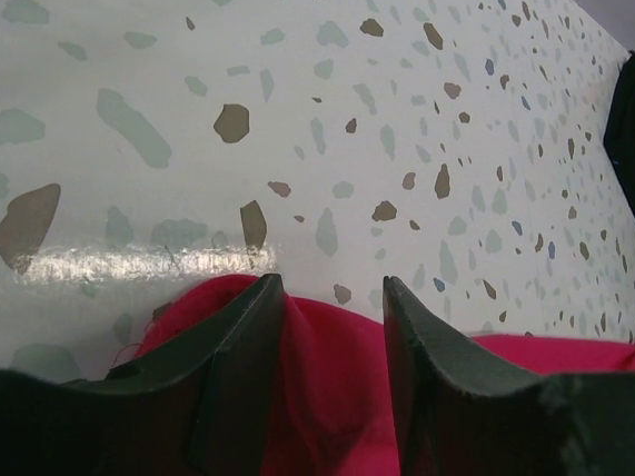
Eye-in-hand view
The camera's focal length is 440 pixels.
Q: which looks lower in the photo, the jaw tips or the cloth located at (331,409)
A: The cloth located at (331,409).
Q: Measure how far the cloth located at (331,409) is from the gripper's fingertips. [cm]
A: 4.5 cm.
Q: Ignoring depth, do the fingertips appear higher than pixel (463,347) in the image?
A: Yes.
